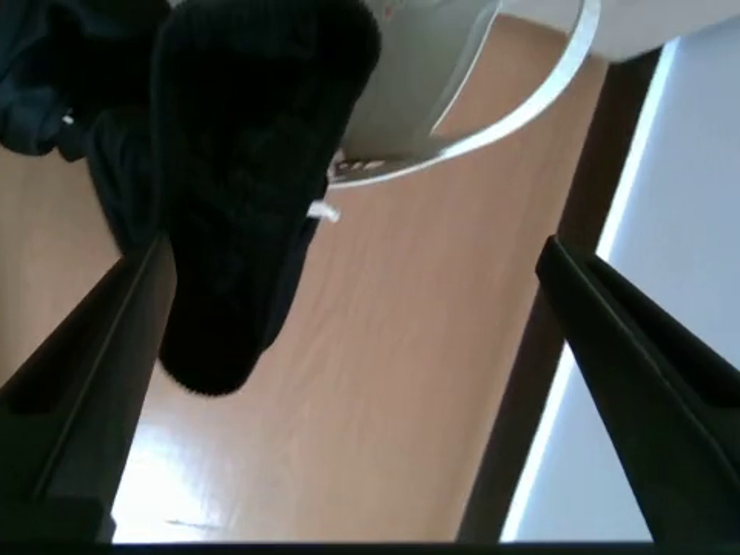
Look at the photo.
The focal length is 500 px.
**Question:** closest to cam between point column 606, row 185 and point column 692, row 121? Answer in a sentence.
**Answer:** Comparing point column 606, row 185 with point column 692, row 121, the nearer to the camera is point column 692, row 121.

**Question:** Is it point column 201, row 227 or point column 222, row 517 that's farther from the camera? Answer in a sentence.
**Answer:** For point column 201, row 227 versus point column 222, row 517, the deeper object is point column 222, row 517.

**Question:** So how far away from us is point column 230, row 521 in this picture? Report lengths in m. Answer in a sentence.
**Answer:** The camera depth at point column 230, row 521 is 0.692 m.

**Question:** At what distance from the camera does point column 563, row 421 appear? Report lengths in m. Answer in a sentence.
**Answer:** In camera coordinates, point column 563, row 421 has a depth of 0.685 m.

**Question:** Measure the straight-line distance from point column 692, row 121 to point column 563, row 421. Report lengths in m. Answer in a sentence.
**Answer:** Point column 692, row 121 and point column 563, row 421 sit about 0.396 m from each other.

